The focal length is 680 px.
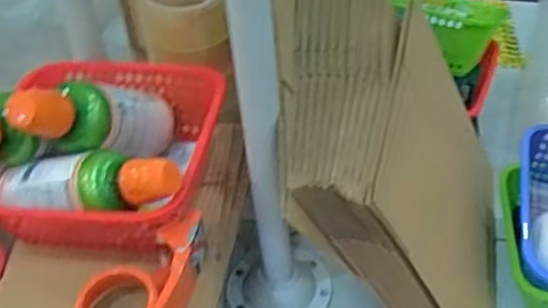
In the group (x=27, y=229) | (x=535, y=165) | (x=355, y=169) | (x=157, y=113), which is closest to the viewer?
(x=355, y=169)

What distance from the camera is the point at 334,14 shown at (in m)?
0.77

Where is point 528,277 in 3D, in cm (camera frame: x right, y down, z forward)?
(28.3, 13.7, 72.3)

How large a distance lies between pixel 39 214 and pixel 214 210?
16.6cm

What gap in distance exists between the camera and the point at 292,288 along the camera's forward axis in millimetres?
823

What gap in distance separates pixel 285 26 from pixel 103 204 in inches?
10.67

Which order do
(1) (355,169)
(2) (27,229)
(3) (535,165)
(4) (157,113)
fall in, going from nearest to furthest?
(1) (355,169)
(2) (27,229)
(4) (157,113)
(3) (535,165)

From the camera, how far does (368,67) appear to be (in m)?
0.70

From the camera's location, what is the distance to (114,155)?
2.172 feet

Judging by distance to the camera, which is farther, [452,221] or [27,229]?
[452,221]

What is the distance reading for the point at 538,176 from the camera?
83.1 centimetres

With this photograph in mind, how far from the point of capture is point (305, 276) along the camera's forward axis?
83.6cm

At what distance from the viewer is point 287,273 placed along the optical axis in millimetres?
790

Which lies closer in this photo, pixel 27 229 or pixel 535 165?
pixel 27 229

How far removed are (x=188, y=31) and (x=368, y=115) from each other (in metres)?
0.27

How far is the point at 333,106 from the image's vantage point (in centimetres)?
65.3

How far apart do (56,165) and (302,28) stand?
28.8cm

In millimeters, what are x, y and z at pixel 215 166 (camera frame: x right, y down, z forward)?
(-62, 15, 765)

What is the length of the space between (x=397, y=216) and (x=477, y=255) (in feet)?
0.81

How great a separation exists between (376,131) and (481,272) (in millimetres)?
276

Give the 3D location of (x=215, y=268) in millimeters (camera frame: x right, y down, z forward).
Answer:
(-57, 115, 680)

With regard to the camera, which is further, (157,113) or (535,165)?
(535,165)

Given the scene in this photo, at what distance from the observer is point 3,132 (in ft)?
2.15
